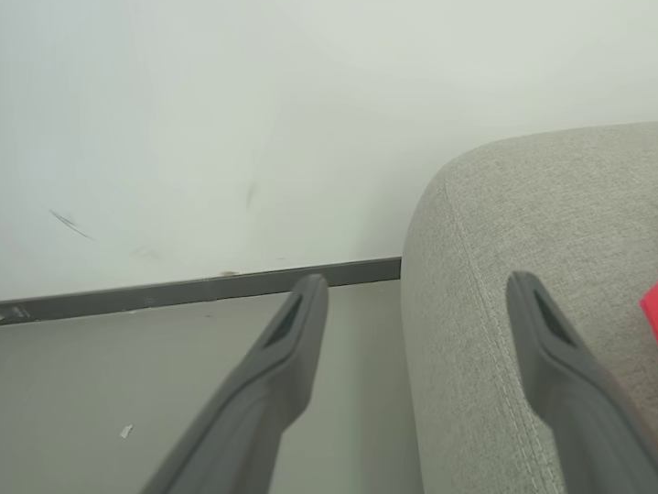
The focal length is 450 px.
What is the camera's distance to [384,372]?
0.61m

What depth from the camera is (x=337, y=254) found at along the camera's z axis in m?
0.73

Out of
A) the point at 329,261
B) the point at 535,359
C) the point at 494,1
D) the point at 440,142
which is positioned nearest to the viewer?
the point at 535,359

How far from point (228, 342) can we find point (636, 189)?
587mm

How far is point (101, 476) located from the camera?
56.1 centimetres

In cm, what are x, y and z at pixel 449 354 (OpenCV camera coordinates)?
(7.5, 6.6, 26.9)

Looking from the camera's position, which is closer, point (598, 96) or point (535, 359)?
point (535, 359)

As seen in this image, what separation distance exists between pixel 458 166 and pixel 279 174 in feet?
1.06

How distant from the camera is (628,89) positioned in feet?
1.84

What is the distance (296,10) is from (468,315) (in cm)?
41.9

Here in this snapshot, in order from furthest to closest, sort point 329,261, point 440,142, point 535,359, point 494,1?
point 329,261 > point 440,142 > point 494,1 > point 535,359

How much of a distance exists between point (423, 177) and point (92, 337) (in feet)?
1.87

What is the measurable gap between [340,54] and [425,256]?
12.21 inches

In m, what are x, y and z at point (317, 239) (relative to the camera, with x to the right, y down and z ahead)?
(-0.016, -0.011, 0.713)

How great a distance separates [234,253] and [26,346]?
360mm

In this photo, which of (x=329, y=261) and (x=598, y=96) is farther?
(x=329, y=261)

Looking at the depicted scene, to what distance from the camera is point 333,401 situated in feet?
1.94

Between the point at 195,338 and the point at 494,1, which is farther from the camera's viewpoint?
the point at 195,338

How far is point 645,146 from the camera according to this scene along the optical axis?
30.9 cm

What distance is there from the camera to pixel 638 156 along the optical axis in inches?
11.76

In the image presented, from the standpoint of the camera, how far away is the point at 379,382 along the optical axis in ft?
1.98

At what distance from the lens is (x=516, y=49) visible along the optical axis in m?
0.54

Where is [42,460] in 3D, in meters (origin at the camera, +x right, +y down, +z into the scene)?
(-0.357, 0.268, 0.592)
